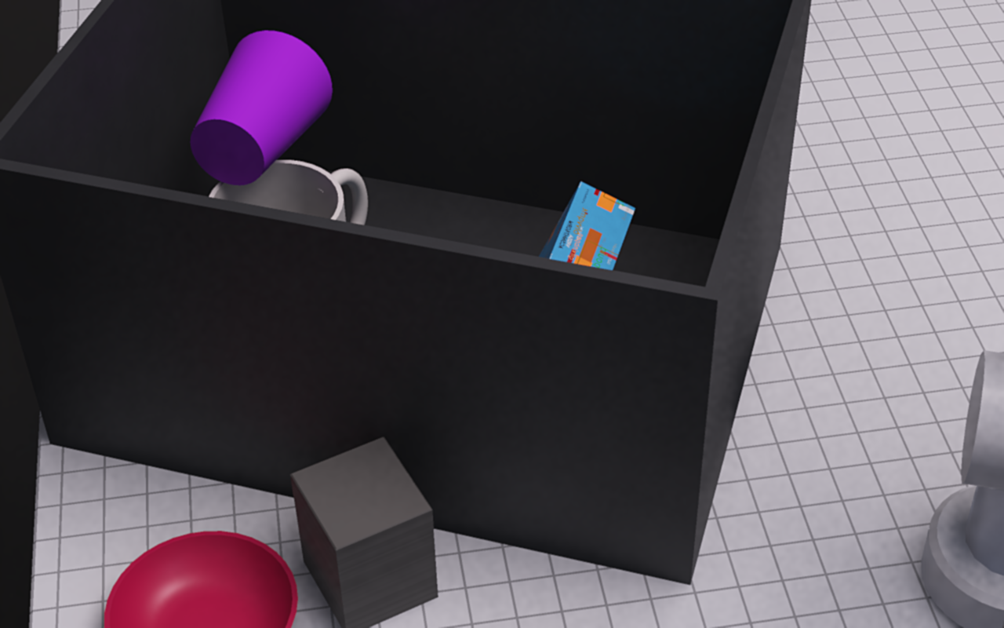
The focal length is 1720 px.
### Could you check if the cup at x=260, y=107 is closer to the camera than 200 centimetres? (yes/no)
Yes

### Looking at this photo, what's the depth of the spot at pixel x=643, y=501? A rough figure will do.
Around 93 centimetres

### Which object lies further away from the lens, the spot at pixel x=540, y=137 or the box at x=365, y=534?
The spot at pixel x=540, y=137

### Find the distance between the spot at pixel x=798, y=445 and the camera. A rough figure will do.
Around 105 centimetres

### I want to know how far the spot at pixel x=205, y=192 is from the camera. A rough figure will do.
Around 120 centimetres

